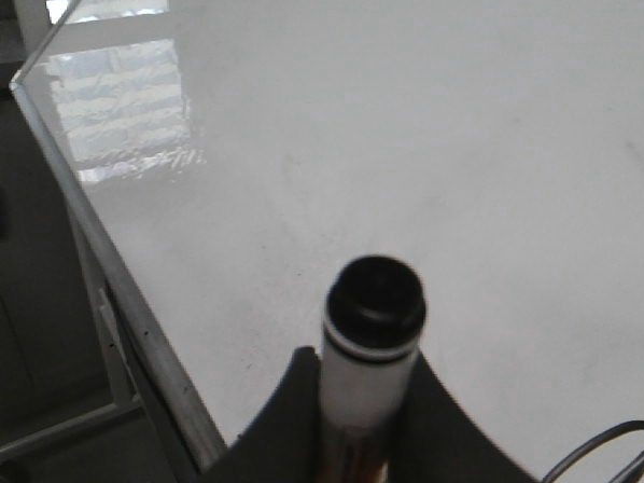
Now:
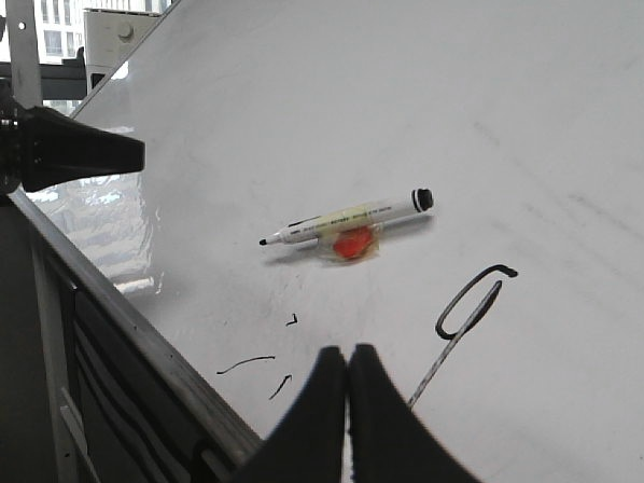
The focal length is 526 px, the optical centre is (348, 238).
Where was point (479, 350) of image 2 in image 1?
out of view
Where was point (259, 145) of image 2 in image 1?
[298, 95]
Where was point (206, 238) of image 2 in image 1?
[229, 225]
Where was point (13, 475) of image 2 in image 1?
[60, 360]
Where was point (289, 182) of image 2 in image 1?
[336, 169]
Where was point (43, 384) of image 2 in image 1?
[81, 281]
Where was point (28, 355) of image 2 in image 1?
[62, 255]
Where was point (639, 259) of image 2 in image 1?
out of view
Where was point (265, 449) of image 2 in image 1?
on the gripper
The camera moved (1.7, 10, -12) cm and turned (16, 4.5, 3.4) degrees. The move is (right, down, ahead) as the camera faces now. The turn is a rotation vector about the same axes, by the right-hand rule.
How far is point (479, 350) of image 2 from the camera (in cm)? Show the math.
In image 1: out of view, so can't triangulate
Estimated depth ~ 27.9 cm
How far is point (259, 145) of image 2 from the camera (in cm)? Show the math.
In image 1: (298, 95)
Lens distortion: small
With the camera's turn undone = (298, 95) rotated by (-16, -4.5, -3.4) degrees = (254, 249)
Disparity in y = 249 - 145 = 104 px
Pixels from centre = 249 - 238 = 11 px
Depth = (focal length * move down - pixels from centre * move ahead) / disparity = (526 * 10 - 11 * (-12)) / 104 = (5260 - (-132)) / 104 = 5392 / 104 = 51.8 cm
